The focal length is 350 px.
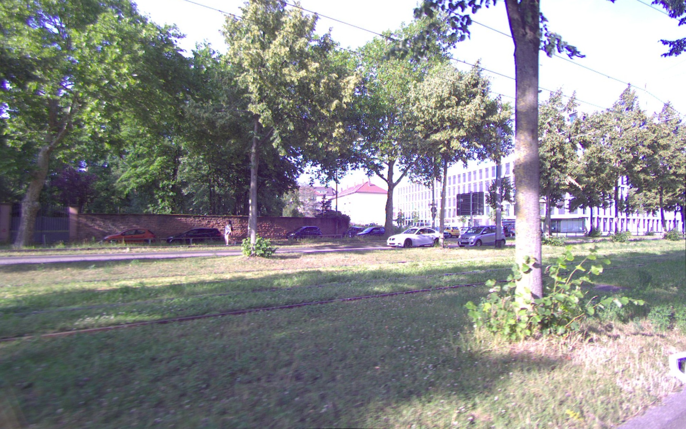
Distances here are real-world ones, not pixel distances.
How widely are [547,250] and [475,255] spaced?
5.88 metres

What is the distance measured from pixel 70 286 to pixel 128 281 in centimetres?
104

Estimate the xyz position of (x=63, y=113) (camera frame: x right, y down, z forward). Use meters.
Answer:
(-18.46, -6.49, 22.97)

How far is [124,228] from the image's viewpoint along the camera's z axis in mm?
29145

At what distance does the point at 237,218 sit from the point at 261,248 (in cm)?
2402

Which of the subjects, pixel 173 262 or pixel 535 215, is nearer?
pixel 535 215

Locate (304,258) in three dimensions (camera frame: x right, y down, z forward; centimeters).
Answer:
(-155, 150, 1327)

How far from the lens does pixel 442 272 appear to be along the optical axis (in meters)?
9.56

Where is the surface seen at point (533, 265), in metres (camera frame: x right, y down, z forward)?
(2.07, 0.51, 3.87)

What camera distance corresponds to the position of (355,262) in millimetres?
11719

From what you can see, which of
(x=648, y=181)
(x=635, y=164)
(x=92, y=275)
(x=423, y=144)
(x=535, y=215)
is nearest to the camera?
(x=535, y=215)

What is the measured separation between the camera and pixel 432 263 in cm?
1161

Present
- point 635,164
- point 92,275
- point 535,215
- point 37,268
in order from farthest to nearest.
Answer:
point 635,164
point 37,268
point 92,275
point 535,215

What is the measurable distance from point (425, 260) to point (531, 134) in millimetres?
9135

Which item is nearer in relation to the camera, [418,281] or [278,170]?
[418,281]

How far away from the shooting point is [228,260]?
12207 mm

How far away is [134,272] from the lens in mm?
9406

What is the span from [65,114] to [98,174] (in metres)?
30.3

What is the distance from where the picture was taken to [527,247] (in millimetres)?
3875

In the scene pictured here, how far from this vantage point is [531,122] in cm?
388

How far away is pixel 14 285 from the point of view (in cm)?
729

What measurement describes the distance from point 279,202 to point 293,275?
5363cm

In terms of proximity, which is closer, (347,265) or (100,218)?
(347,265)
